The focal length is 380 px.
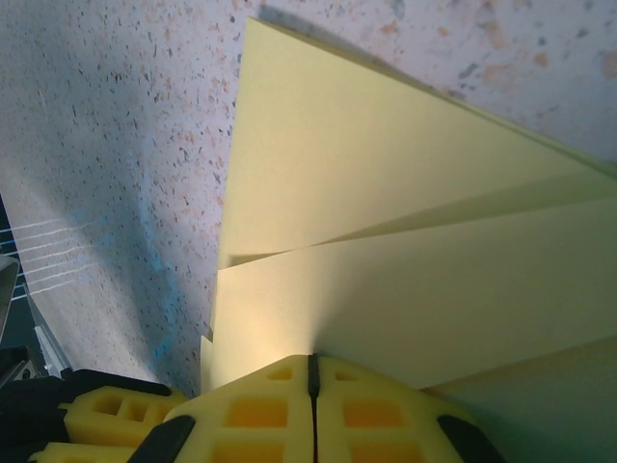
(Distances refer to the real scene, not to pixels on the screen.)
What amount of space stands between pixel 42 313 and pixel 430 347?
1.893 feet

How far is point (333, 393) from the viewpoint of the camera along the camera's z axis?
0.070m

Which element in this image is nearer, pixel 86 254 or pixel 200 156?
pixel 200 156

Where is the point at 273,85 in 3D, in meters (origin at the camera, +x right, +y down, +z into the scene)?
(-0.007, -0.030, 0.076)

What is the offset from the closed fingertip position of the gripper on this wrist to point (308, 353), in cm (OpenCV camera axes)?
(-0.2, -0.5, 0.1)

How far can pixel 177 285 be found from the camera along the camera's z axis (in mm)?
146

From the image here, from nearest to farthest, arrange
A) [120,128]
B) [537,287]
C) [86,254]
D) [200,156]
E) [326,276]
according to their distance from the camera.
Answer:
1. [537,287]
2. [326,276]
3. [200,156]
4. [120,128]
5. [86,254]

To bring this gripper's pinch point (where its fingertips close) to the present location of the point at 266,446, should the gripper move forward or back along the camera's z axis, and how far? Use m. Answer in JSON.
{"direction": "back", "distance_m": 0.036}

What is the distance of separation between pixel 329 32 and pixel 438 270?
4.6 cm

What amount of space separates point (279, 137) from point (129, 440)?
0.124 metres

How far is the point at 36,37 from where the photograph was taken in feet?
0.639

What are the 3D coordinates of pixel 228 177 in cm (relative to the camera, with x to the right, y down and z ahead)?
(-2.1, -1.5, 9.9)

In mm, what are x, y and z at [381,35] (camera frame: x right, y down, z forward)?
(11, -32, 60)

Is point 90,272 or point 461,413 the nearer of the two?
point 461,413

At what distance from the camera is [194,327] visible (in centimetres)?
14.5

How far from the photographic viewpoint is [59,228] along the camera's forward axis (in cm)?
28.0

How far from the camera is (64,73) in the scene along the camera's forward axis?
178 millimetres

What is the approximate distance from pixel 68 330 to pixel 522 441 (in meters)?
0.423

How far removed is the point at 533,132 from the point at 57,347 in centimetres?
57.8

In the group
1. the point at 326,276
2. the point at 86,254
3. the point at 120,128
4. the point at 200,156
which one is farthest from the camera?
the point at 86,254

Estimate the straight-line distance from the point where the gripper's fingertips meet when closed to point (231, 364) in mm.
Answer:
43

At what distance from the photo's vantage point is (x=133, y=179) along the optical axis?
0.150m

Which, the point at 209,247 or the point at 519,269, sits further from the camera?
the point at 209,247

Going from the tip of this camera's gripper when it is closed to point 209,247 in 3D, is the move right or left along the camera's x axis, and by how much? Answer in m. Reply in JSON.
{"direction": "left", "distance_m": 0.033}

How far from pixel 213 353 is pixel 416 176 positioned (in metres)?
0.103

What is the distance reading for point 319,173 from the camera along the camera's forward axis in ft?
0.243

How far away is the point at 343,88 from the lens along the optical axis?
65 mm
